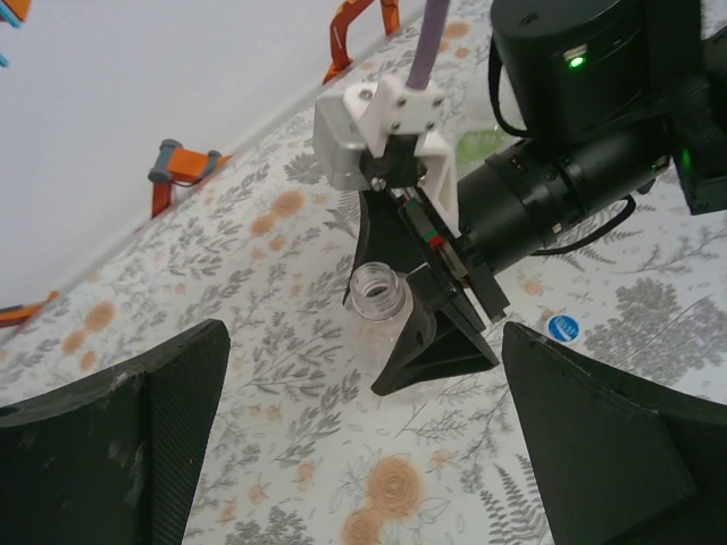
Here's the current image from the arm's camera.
So how much further back is the round blue cap located at (563, 329) than pixel (643, 131), then? No need to be exact. Say it as you would aloud. One hundred sixty-five millimetres.
What's the straight distance from the round blue cap located at (563, 329) over to the floral-print table located at (283, 454)? No need to be exact. Say it as you would aloud. Two hundred sixty-seven millimetres.
In this picture, how far from the camera is the floral-print table located at (283, 454)? No need to be exact. Say it as you would aloud. Three hundred ninety-five millimetres.
Camera distance of pixel (260, 206)? No need to be exact. Say it as you would aloud. Five hundred fifty-eight millimetres.
